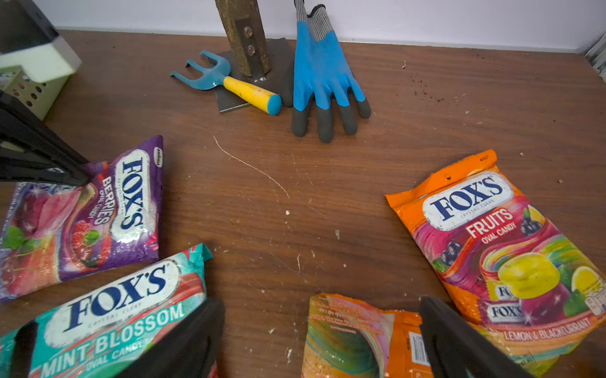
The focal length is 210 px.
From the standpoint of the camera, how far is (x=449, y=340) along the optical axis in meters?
0.07

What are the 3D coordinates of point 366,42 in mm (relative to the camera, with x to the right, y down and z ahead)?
(102, -261, 402)

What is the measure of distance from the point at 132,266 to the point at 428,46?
54.1cm

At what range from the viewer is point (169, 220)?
0.776 ft

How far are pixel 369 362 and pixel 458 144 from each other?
0.26 meters

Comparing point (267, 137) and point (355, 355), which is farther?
point (267, 137)

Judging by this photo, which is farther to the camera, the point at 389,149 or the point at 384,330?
the point at 389,149

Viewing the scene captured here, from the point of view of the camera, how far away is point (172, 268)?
0.619ft

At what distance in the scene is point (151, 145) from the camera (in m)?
0.24

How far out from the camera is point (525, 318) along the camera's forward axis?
0.535 ft

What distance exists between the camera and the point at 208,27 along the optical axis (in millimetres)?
427

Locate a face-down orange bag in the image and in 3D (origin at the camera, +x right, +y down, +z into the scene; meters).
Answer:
(354, 337), at (0.032, 0.104, 0.161)

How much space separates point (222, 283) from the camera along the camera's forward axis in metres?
0.20

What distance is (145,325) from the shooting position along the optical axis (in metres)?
0.17

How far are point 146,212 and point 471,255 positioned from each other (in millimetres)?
316

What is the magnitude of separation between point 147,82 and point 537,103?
0.62 metres

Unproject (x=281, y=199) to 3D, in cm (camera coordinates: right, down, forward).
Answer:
(-3.6, 1.0, 24.5)

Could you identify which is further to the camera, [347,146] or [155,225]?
[347,146]
